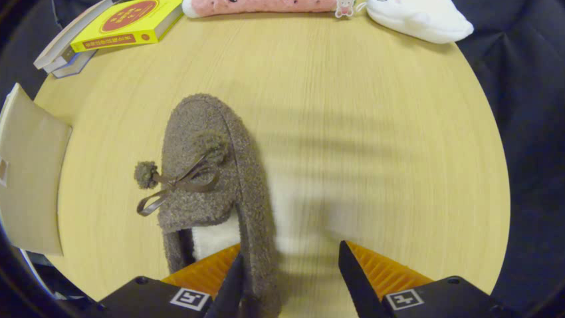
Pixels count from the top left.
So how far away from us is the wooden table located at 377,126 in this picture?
22.2 centimeters.

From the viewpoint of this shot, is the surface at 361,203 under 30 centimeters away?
Yes.

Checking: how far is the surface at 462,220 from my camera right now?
18.0 centimeters.

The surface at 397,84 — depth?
24.0 centimeters.

